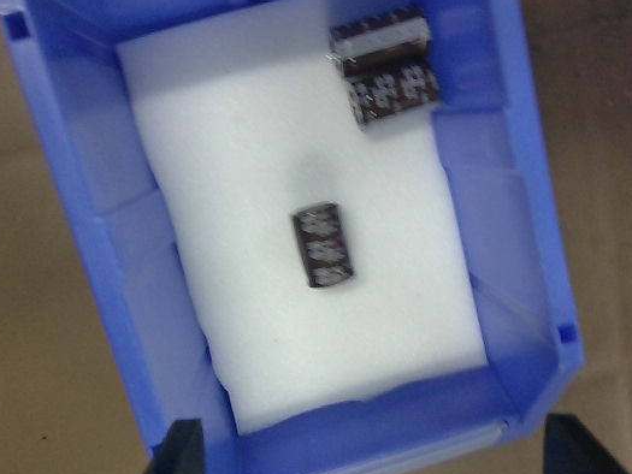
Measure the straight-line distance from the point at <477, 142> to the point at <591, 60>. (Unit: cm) about 13.5cm
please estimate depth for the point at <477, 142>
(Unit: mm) about 300mm
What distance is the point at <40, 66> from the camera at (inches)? about 9.2in
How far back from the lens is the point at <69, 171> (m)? about 0.244m
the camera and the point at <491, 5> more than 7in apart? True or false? true
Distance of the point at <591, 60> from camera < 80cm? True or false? true
